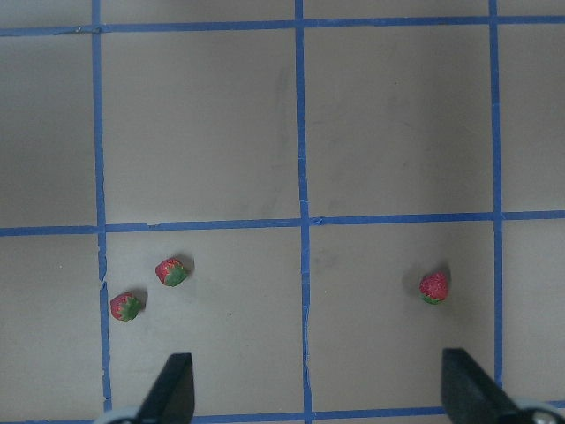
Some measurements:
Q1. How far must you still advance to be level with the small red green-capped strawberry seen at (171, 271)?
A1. 30.1 centimeters

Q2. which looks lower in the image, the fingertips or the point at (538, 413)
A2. The point at (538, 413)

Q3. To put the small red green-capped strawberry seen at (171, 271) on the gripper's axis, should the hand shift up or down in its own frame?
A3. Down

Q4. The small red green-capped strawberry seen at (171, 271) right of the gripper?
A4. No

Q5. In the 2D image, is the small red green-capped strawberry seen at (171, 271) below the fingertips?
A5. No

